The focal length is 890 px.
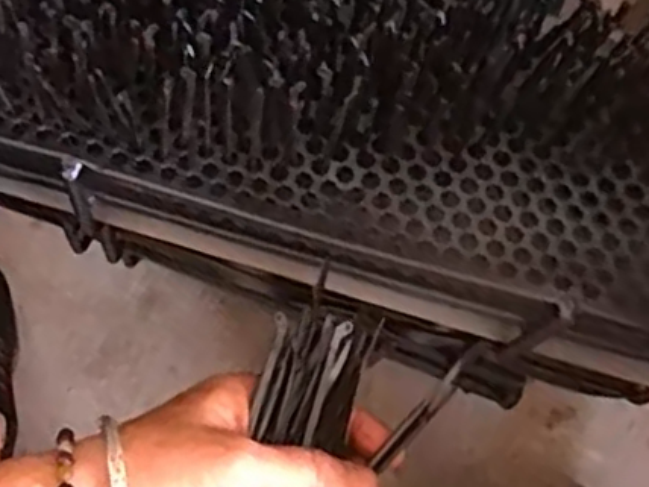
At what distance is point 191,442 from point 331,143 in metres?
0.152

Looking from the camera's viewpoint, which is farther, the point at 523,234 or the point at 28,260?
the point at 28,260

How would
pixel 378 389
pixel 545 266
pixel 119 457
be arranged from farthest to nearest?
1. pixel 378 389
2. pixel 545 266
3. pixel 119 457

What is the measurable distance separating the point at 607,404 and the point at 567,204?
0.474m

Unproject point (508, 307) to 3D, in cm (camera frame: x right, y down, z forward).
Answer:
(8.1, 2.8, 40.7)

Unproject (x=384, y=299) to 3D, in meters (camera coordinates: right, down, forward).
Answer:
(0.029, 0.027, 0.448)

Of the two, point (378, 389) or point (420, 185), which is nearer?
point (420, 185)

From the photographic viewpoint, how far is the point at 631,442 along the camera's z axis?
814 millimetres

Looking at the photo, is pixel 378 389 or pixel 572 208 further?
pixel 378 389

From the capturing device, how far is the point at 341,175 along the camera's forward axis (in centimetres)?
40.6

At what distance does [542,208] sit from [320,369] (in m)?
0.123

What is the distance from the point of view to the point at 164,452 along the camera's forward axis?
1.058 feet

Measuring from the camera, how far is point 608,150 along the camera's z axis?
1.365ft

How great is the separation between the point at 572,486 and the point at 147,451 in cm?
56.0

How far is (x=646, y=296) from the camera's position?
38.9 cm

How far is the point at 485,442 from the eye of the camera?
799mm

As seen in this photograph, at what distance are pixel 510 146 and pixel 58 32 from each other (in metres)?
0.208

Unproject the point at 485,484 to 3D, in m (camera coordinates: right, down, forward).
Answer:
(0.135, 0.205, 0.789)

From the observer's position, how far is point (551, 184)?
0.408 m

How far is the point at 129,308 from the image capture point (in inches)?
31.71

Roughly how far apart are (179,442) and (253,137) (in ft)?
0.466

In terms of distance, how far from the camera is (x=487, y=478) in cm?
79.0

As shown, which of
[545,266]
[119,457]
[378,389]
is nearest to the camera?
[119,457]
